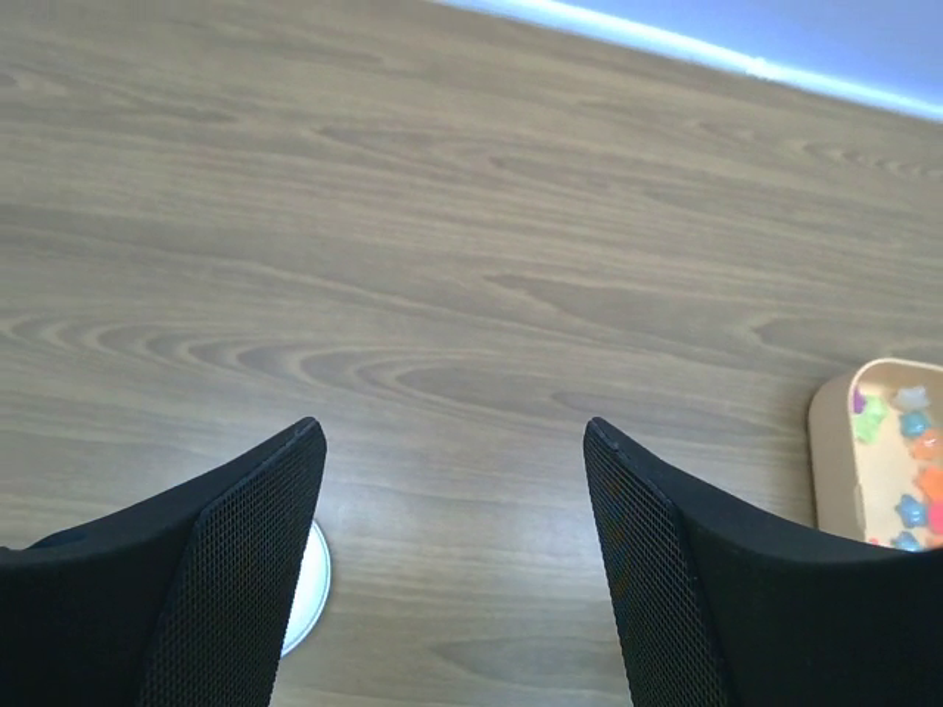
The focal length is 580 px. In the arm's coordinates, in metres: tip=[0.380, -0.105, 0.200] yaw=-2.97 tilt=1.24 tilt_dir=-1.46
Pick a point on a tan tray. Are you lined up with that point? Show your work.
Tan tray: pixel (878, 477)
Spot straight below the gripper: (407, 510)
Gap right in the image: about 0.299 m
Gap up in the image: about 0.024 m
Image right, in the arm's axes = (cos(yaw), sin(yaw)) = (cos(-2.97), sin(-2.97)) = (-0.985, -0.171)
Image up, in the arm's axes = (-sin(yaw), cos(yaw)) = (0.171, -0.985)
Move = gap right * image right + gap up * image up = 0.299 * (-0.985, -0.171) + 0.024 * (0.171, -0.985) = (-0.290, -0.075) m
Target = tip + move = (0.380, -0.105) + (-0.290, -0.075) = (0.090, -0.180) m
Distance to move = sqrt((-0.290)^2 + (-0.075)^2) = 0.300 m
Lined up (within 0.02 m)? 0.300 >= 0.02, so no
